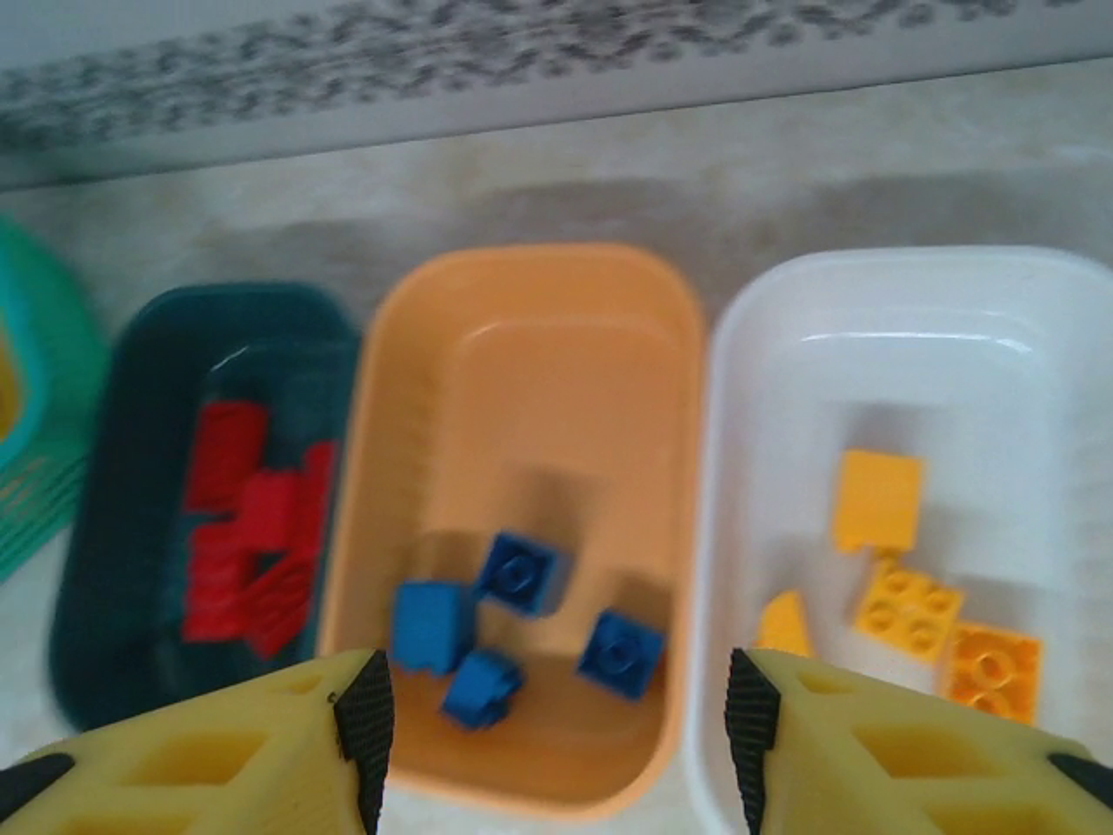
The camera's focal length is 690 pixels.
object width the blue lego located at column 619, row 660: 3.1 cm
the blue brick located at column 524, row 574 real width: 3.9 cm
